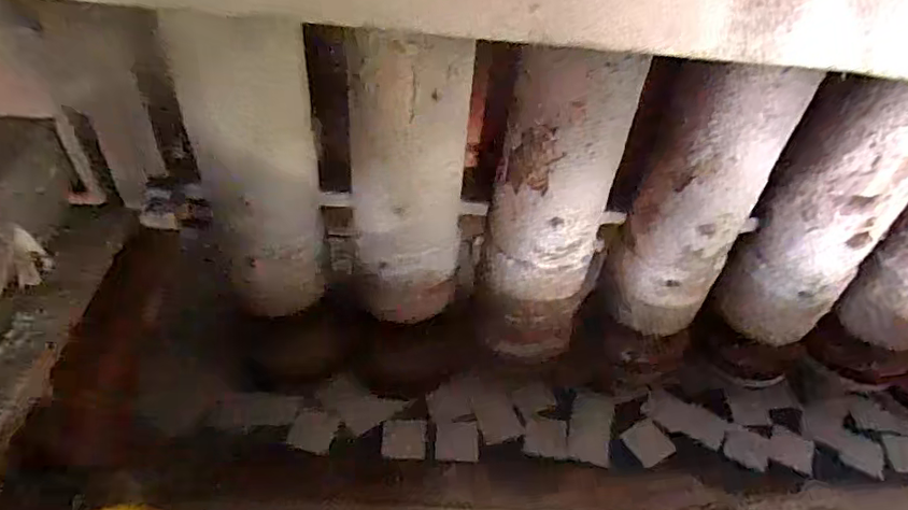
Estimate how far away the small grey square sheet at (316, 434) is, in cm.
66.0
